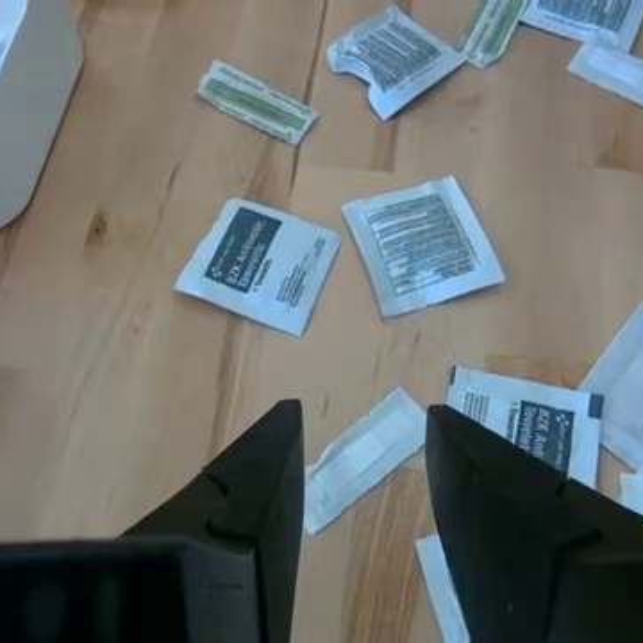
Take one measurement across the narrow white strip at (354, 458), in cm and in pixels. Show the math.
Actual size ≈ 2.2 cm
Opposite edges: (337, 437), (376, 484)
Apparent size = sqrt((376 - 337)^2 + (484 - 437)^2) = 61 px
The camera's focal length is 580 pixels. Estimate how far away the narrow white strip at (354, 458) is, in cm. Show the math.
Depth = focal length * actual size / apparent size = 580 * 2.2 / 61 = 20.9 cm
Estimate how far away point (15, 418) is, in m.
0.228
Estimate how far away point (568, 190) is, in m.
0.249
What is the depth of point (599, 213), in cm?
24.4
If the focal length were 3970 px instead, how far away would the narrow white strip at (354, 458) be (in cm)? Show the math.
Depth = focal length * actual size / apparent size = 3970 * 2.2 / 61 = 143.2 cm
